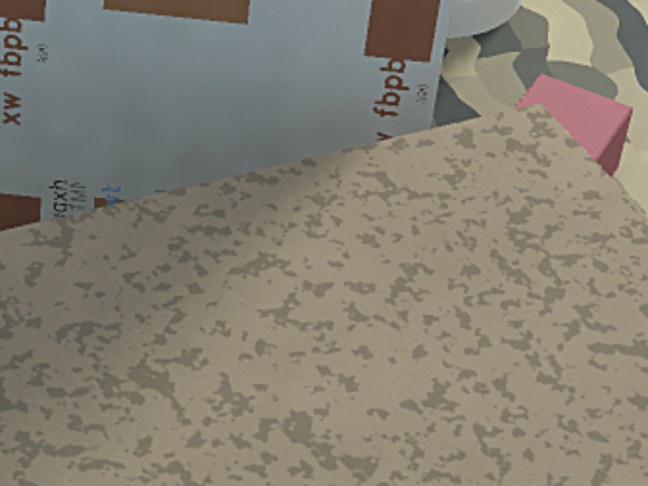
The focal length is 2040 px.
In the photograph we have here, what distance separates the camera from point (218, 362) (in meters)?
0.42

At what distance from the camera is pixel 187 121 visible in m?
0.52

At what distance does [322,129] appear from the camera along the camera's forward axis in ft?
1.71

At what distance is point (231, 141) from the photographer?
52.6cm

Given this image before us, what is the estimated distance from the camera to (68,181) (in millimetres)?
537

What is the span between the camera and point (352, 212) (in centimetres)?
46.0

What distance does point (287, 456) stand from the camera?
0.40 meters

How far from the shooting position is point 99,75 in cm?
51.4

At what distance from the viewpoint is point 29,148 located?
53.0 centimetres
